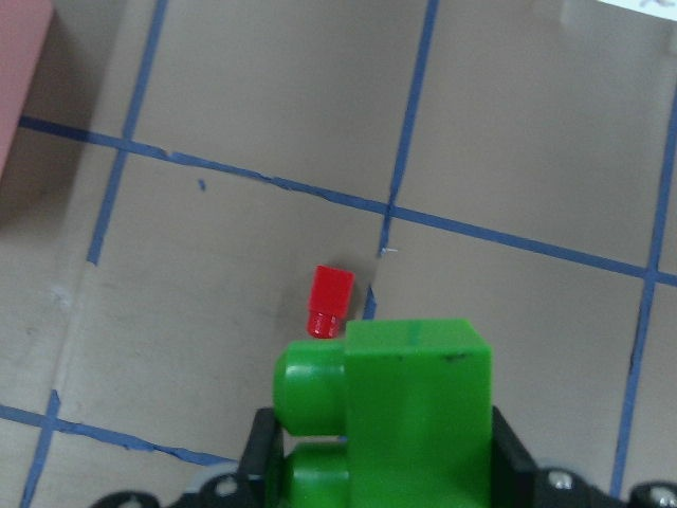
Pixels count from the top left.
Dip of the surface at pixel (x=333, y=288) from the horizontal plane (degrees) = 1 degree
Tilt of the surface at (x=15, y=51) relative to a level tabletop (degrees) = 85 degrees
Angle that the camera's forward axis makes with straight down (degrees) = 5 degrees
